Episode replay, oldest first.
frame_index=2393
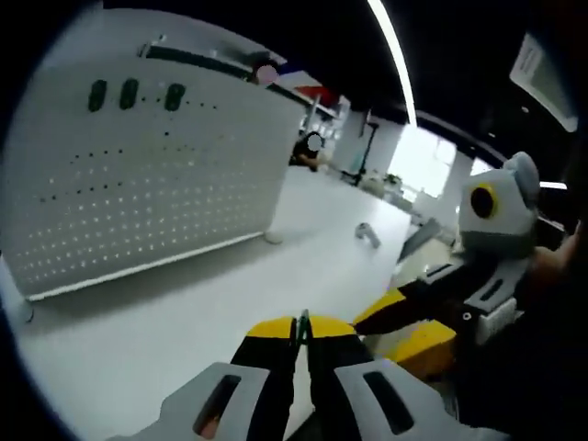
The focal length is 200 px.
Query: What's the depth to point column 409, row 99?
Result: 273.4 centimeters
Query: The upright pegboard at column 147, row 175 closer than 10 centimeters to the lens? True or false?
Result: False
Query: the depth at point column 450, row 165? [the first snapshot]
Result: 401.2 centimeters
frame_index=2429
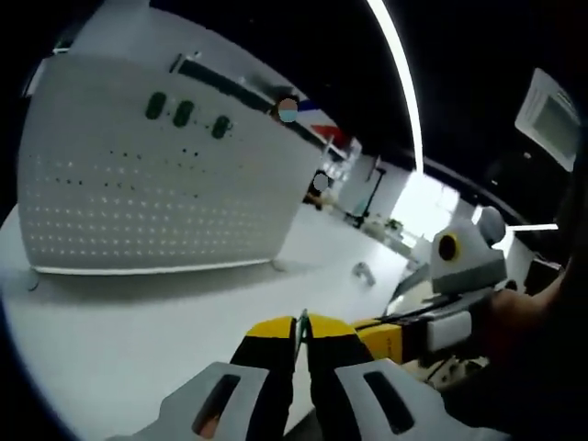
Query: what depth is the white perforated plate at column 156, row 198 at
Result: 27.6 centimeters
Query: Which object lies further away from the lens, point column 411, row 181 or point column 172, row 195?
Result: Point column 411, row 181
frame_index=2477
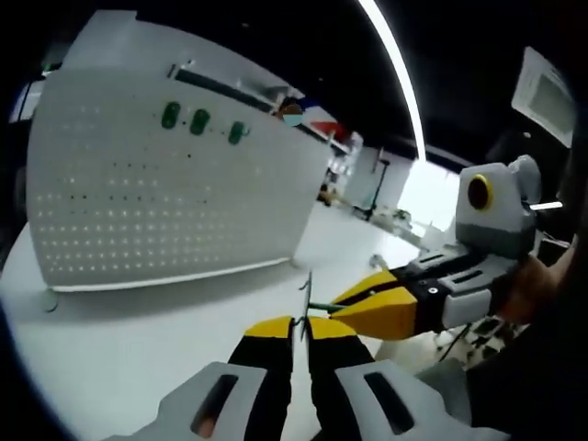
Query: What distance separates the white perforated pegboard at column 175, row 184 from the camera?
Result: 27.8 centimeters
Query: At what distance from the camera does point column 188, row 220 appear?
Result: 32.5 centimeters
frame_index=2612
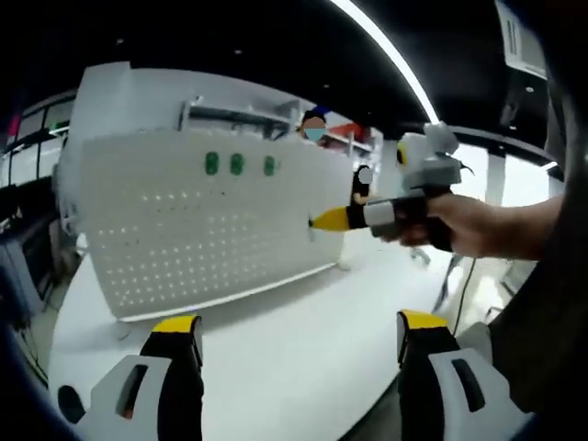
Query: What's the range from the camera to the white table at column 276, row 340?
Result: 33.1 centimeters
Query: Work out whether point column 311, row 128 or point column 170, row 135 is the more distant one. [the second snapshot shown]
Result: Point column 311, row 128
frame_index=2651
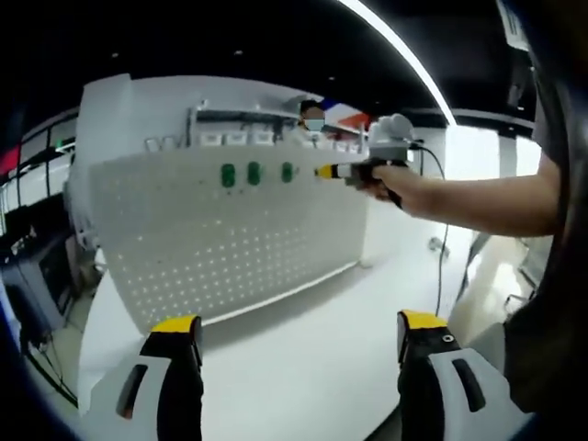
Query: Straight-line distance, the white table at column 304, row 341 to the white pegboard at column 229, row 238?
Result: 25.8 centimeters
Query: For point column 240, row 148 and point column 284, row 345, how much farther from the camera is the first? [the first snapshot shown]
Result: 29.2 centimeters
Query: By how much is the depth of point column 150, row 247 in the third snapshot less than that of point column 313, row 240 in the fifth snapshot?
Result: 22.7 centimeters
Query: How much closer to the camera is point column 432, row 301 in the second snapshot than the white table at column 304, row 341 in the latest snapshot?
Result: 20.7 centimeters
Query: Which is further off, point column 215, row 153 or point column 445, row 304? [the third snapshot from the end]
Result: Point column 215, row 153
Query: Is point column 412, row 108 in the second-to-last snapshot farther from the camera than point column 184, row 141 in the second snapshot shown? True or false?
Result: True
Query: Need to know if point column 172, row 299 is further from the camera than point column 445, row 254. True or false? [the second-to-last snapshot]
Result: False
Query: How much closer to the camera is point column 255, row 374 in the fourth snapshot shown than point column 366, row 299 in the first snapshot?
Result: 18.6 centimeters
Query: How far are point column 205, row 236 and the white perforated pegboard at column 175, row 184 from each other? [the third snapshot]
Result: 13.0 centimeters
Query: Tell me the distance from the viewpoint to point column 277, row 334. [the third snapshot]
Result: 7.8 centimeters
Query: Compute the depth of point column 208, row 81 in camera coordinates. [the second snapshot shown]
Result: 183.8 centimeters
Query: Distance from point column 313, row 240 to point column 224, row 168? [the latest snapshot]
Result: 29.1 centimeters
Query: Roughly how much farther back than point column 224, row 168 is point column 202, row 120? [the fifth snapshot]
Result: 174.7 centimeters
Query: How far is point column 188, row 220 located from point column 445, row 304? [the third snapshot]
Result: 38.0 centimeters
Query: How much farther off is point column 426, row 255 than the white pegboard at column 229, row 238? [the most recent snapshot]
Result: 31.4 centimeters
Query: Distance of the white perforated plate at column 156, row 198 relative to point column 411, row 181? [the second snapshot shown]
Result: 595.6 centimeters
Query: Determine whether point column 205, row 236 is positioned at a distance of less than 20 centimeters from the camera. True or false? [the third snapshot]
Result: False
